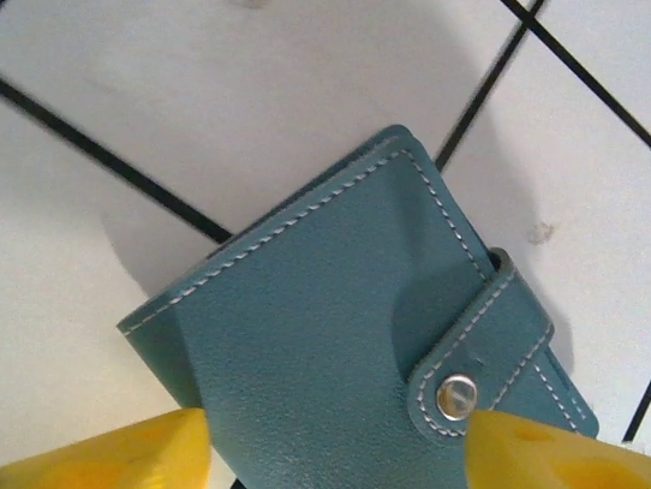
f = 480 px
Input: How far does the slate-blue card holder at <332, 293> lie from the point of view of this shot?
Output: 4.1 in
Input: What distance is the surface at <207, 18> from the camera at?
Output: 4.3 in
Input: If I'm looking through this camera, how far away is the surface at <518, 102>?
Output: 5.3 in
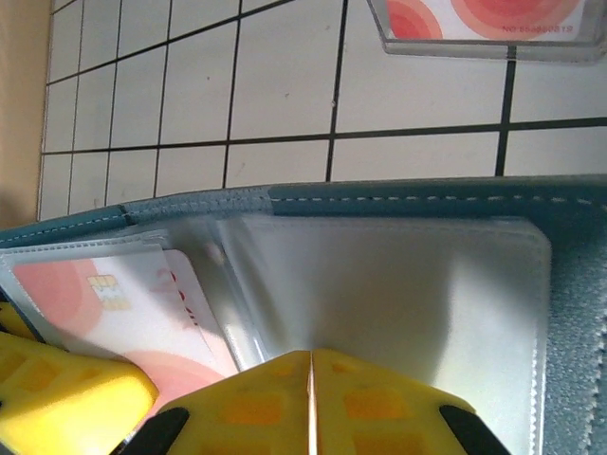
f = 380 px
Input: How far does the open card holder at <579, 314> lie from the point of view of this shot?
Output: 2.3 in
Input: What distance is the whitish-pink credit card at <95, 299> from the camera at?
Output: 3.8 in
Input: If I'm looking through this camera, how far away is the surface at <256, 196>?
Output: 3.0 in
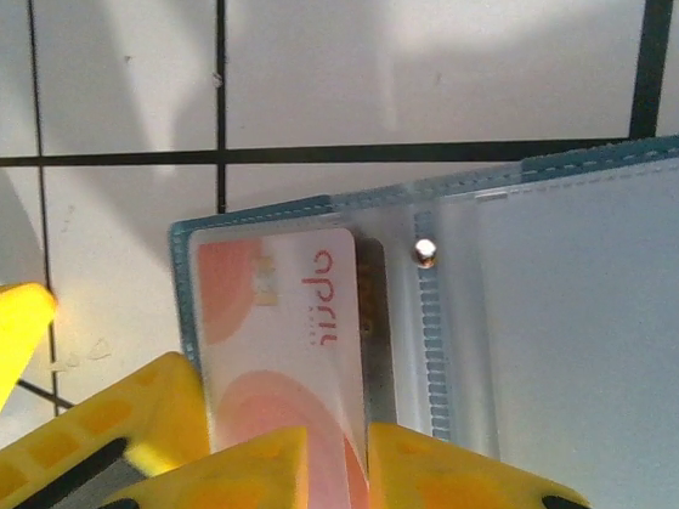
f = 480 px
Input: How far does the whitish-pink card at <283, 328> lie from the point of view of this shot?
Output: 4.2 in
Input: What distance is the surface at <403, 107> from the camera at?
Output: 4.2 in
Input: If I'm looking through this camera, how far away is the surface at <67, 360>?
Output: 7.5 in
